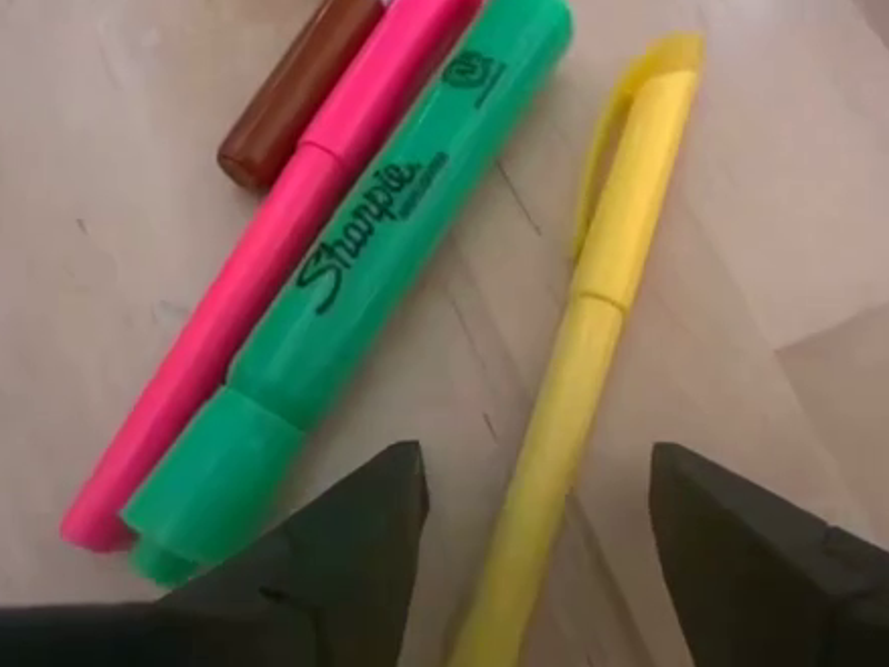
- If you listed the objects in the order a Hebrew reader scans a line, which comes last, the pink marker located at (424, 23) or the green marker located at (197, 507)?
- The green marker
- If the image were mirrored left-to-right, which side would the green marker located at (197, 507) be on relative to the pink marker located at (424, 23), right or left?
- Right
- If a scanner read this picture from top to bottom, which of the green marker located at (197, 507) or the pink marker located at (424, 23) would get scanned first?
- The pink marker
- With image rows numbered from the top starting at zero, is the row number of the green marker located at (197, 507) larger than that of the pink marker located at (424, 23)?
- Yes
